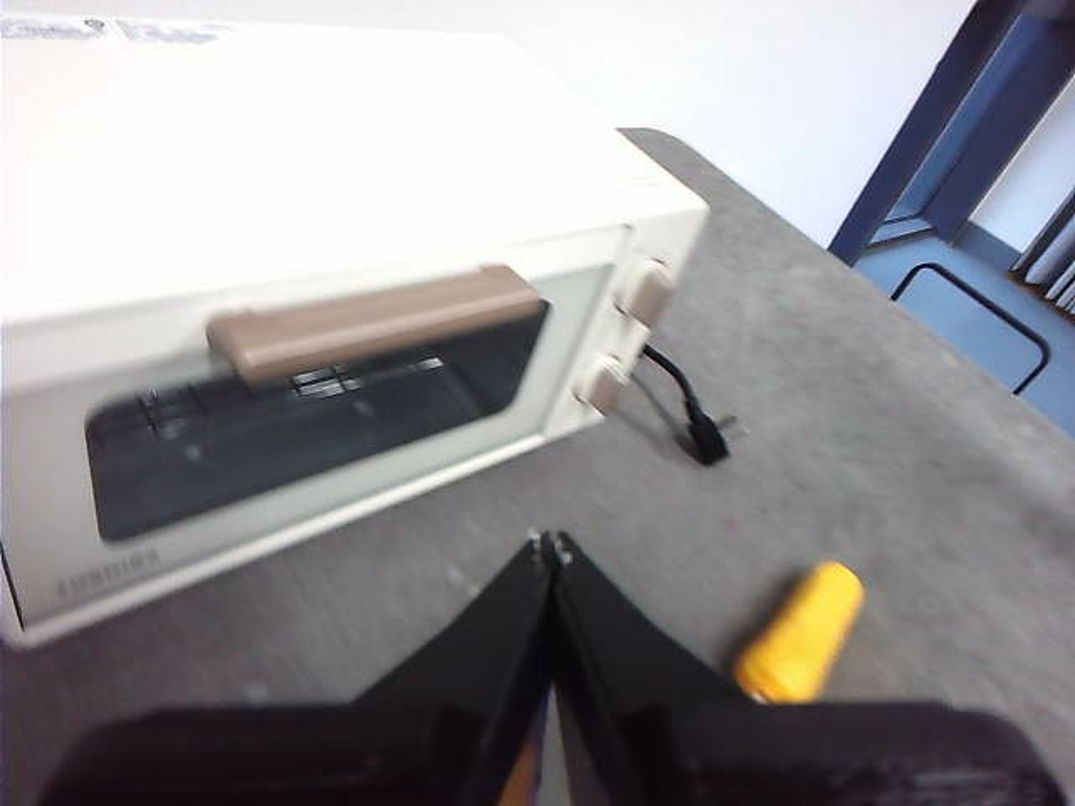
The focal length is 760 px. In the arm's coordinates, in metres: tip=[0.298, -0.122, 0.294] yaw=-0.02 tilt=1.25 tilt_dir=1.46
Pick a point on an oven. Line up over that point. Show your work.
Oven: pixel (319, 319)
Spot straight below the gripper: below the picture
Error right in the picture ~ -0.069 m
Error up in the picture ~ 0.168 m
Picture right, in the arm's axes = (cos(yaw), sin(yaw)) = (cos(-0.02), sin(-0.02)) = (1.000, -0.020)
Picture up, in the arm's axes = (-sin(yaw), cos(yaw)) = (0.020, 1.000)
Move = error right * picture right + error up * picture up = -0.069 * (1.000, -0.020) + 0.168 * (0.020, 1.000) = (-0.066, 0.169) m
Goal = tip + move = (0.298, -0.122) + (-0.066, 0.169) = (0.232, 0.047) m
Length of the move = sqrt((-0.066)**2 + 0.169**2) = 0.181 m
Already lined up (within 0.02 m)? 0.181 >= 0.02, so no
